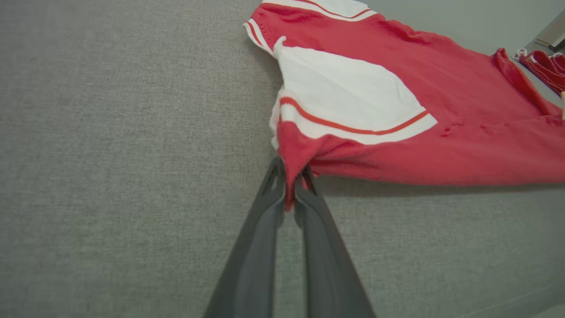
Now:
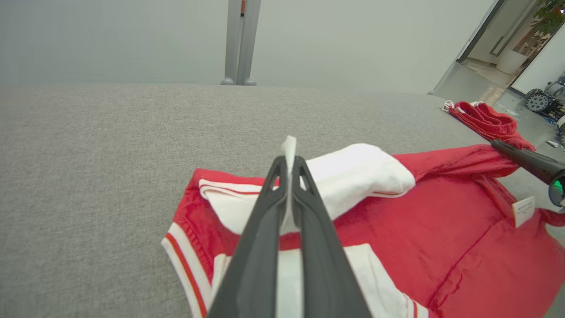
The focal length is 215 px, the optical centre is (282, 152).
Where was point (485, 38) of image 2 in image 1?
out of view
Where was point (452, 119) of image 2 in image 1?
[521, 66]
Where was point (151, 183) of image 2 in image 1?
[238, 15]
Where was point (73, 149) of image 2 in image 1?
out of view
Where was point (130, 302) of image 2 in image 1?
[223, 61]
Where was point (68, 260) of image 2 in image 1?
[183, 34]
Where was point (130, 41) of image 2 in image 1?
out of view
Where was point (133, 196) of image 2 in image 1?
[226, 17]
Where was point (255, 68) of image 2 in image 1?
out of view
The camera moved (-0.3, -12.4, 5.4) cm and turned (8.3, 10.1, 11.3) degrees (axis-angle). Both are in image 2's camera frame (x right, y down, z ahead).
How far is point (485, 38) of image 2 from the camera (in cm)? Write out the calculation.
Same point in image 1: out of view, so can't triangulate
Estimated depth ≈ 325.8 cm
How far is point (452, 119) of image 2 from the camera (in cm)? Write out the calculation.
Same point in image 1: (521, 66)
Lens distortion: too large to triangulate
Estimated depth ≈ 46.6 cm
